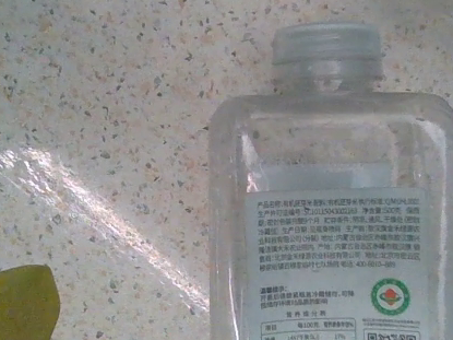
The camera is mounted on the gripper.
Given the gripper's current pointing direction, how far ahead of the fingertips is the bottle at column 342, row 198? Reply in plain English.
Moving straight along its axis, the tool tip reaches the level of the bottle at column 342, row 198 after 0.052 meters.

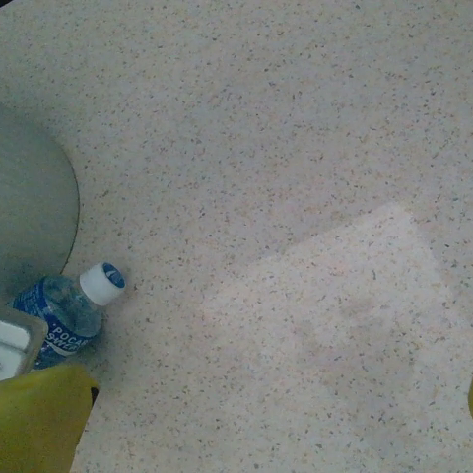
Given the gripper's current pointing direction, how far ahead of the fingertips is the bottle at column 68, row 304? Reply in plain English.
Moving straight along its axis, the tool tip reaches the level of the bottle at column 68, row 304 after 0.172 meters.

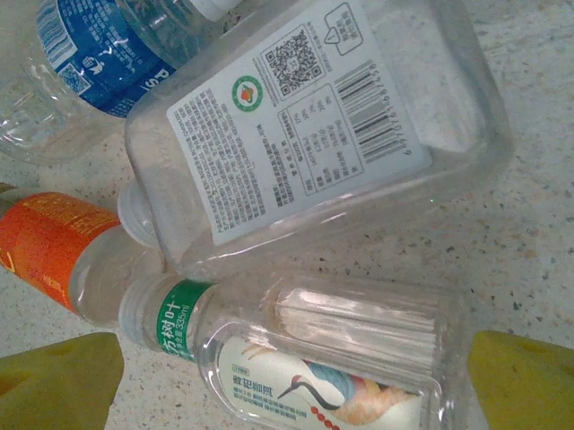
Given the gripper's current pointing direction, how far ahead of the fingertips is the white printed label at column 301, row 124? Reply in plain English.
Moving straight along its axis, the tool tip reaches the level of the white printed label at column 301, row 124 after 0.054 meters.

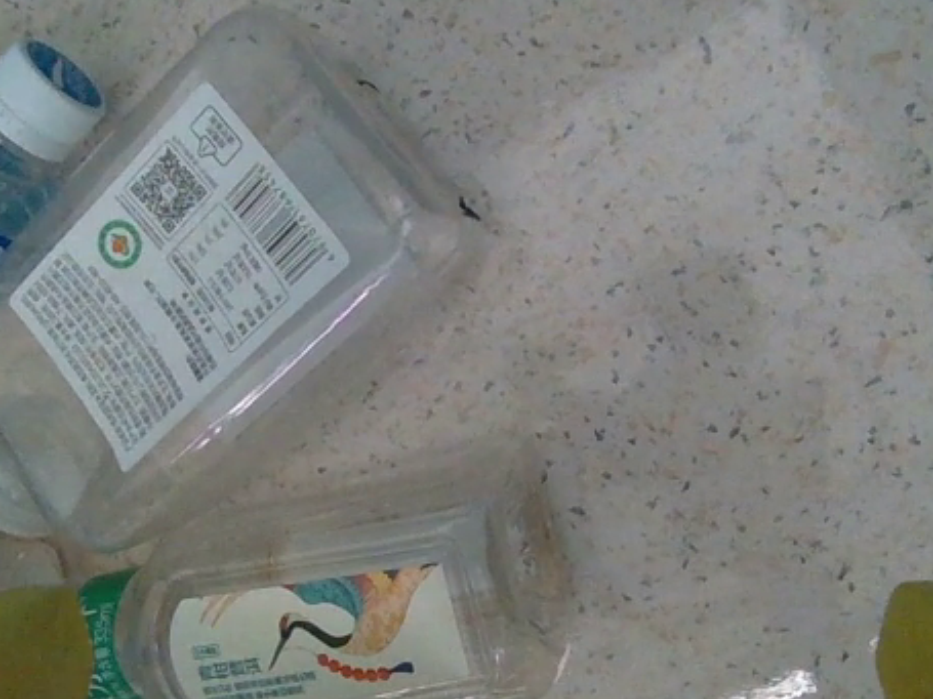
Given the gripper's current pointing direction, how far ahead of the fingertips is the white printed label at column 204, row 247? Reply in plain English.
Moving straight along its axis, the tool tip reaches the level of the white printed label at column 204, row 247 after 0.121 meters.

